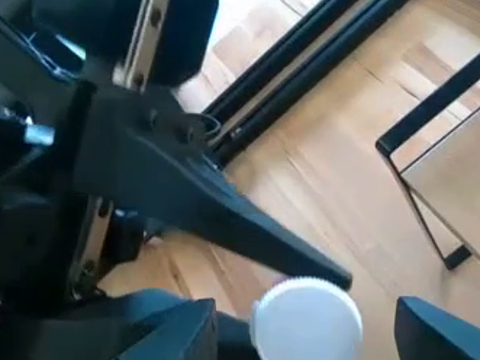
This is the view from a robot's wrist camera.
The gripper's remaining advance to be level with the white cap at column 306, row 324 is 1 cm.
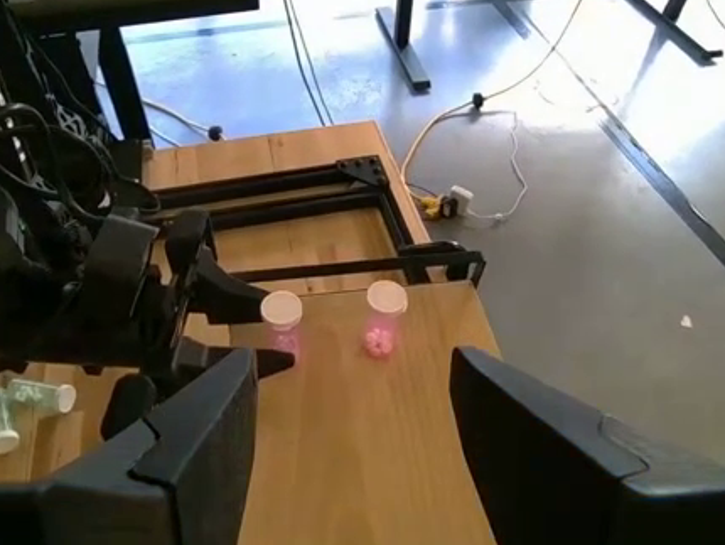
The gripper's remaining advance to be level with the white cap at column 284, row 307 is 24 cm.
